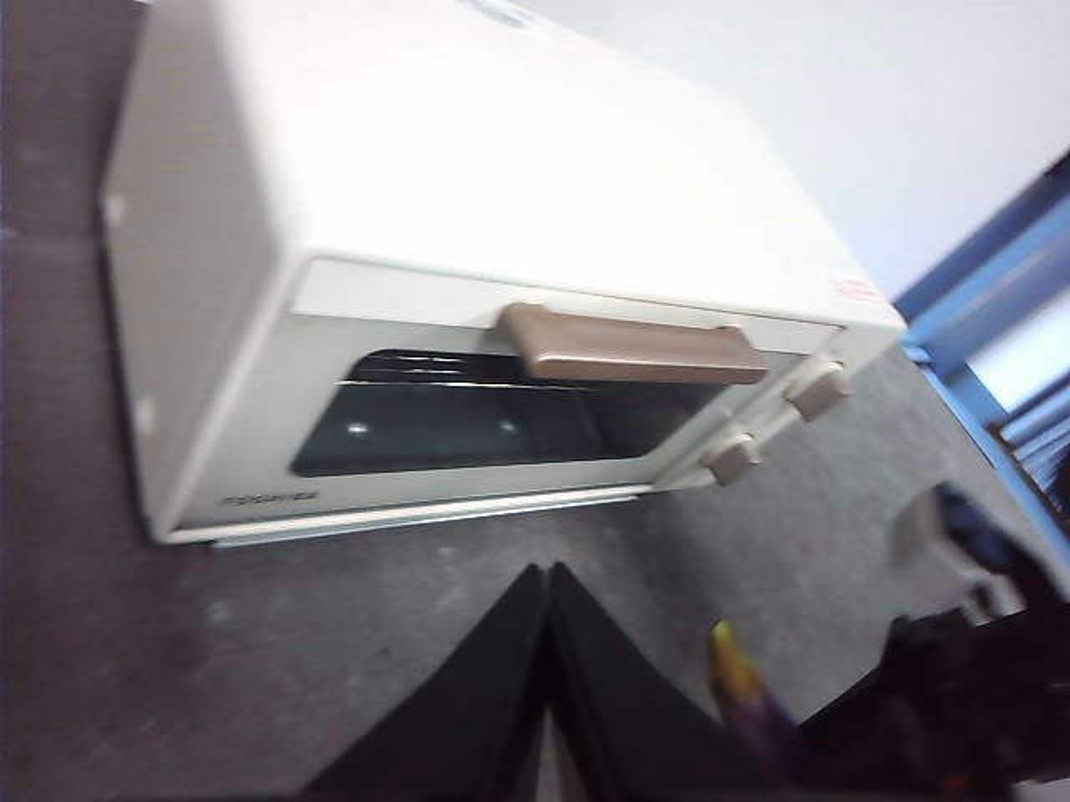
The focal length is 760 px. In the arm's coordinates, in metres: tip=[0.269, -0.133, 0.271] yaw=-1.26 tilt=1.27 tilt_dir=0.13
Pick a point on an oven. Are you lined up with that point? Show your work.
Oven: pixel (418, 251)
Going straight down, the gripper lands: below the image
Offset right in the image ≈ -0.029 m
Offset up in the image ≈ 0.133 m
Image right, in the arm's axes = (cos(yaw), sin(yaw)) = (cos(-1.26), sin(-1.26)) = (0.306, -0.952)
Image up, in the arm's axes = (-sin(yaw), cos(yaw)) = (0.952, 0.306)
Move = offset right × image right + offset up × image up = -0.029 × (0.306, -0.952) + 0.133 × (0.952, 0.306) = (0.118, 0.068) m
Goal = tip + move = (0.269, -0.133) + (0.118, 0.068) = (0.387, -0.065) m
Length of the move = √(0.118² + 0.068²) = 0.136 m
Lined up (within 0.02 m)? 0.136 ≥ 0.02, so no
